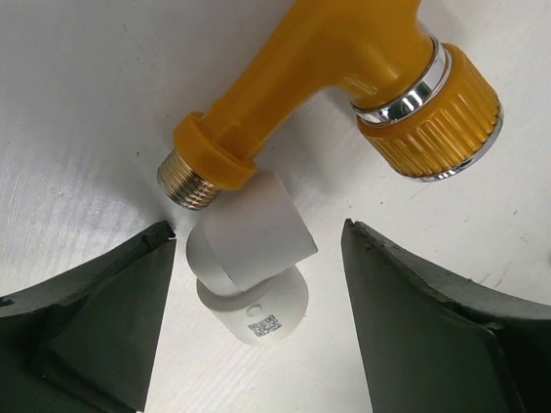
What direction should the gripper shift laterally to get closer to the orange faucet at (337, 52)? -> right
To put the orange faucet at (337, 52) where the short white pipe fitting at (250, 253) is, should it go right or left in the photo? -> left
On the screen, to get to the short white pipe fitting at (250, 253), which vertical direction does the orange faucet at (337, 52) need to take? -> down
